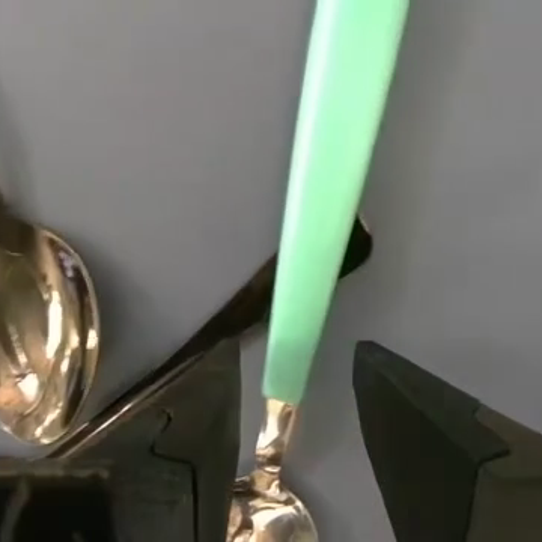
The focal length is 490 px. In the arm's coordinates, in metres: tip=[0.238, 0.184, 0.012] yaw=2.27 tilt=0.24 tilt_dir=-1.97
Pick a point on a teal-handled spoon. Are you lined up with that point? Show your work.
Teal-handled spoon: at (330, 196)
Going straight down, the gripper lands at: (301, 352)
Offset right in the picture ≈ 0.005 m
Offset up in the picture ≈ 0.036 m
Picture right, in the arm's axes = (cos(yaw), sin(yaw)) = (cos(2.27), sin(2.27)) = (-0.644, 0.765)
Picture up, in the arm's axes = (-sin(yaw), cos(yaw)) = (-0.765, -0.644)
Move = offset right · picture right + offset up · picture up = 0.005 · (-0.644, 0.765) + 0.036 · (-0.765, -0.644) = (-0.031, -0.019) m
Goal = tip + move = (0.238, 0.184) + (-0.031, -0.019) = (0.207, 0.165) m
Length of the move = √((-0.031)² + (-0.019)²) = 0.036 m
Lined up (within 0.02 m)? 0.036 ≥ 0.02, so no
